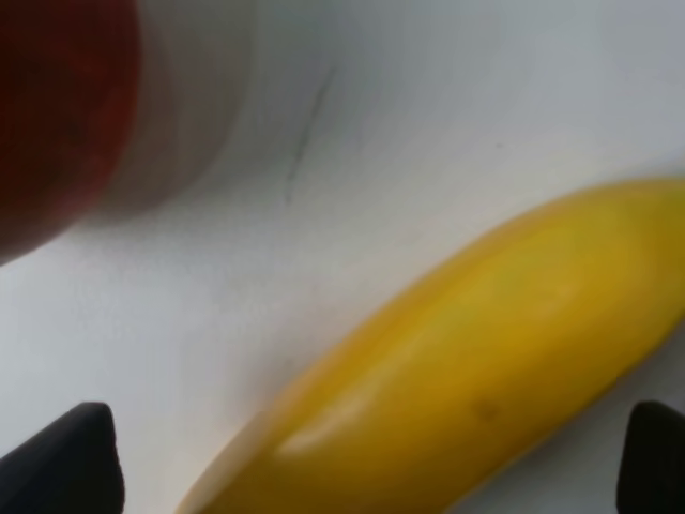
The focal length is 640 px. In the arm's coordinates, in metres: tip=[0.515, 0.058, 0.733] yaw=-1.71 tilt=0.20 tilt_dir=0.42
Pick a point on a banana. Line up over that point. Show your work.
Banana: at (457, 379)
Going straight down, the gripper lands at: (365, 427)
Error right in the picture: about 0.016 m
Error up in the picture: about 0.014 m
Picture right, in the arm's axes = (cos(yaw), sin(yaw)) = (cos(-1.71), sin(-1.71)) = (-0.139, -0.990)
Picture up, in the arm's axes = (-sin(yaw), cos(yaw)) = (0.990, -0.139)
Move = error right * picture right + error up * picture up = 0.016 * (-0.139, -0.990) + 0.014 * (0.990, -0.139) = (0.012, -0.018) m
New position = tip + move = (0.515, 0.058) + (0.012, -0.018) = (0.527, 0.040) m
Length of the move = sqrt(0.012^2 + (-0.018)^2) = 0.022 m
Lined up already (within 0.02 m)? 0.022 >= 0.02, so no
